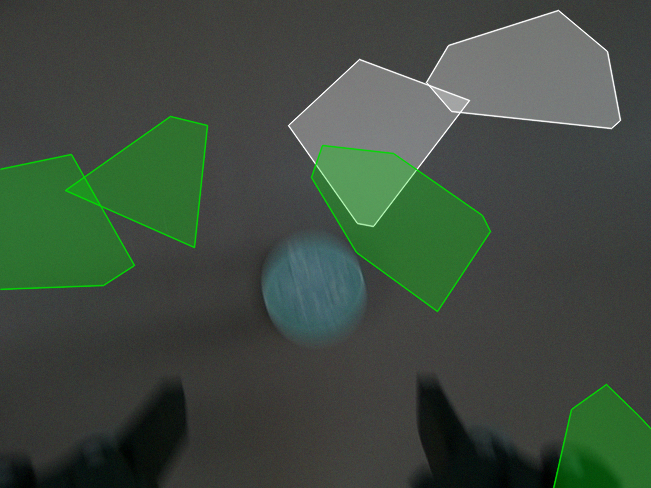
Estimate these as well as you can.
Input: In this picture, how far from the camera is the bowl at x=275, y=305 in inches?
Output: 21.3
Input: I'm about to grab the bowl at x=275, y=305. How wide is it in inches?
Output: 5.4
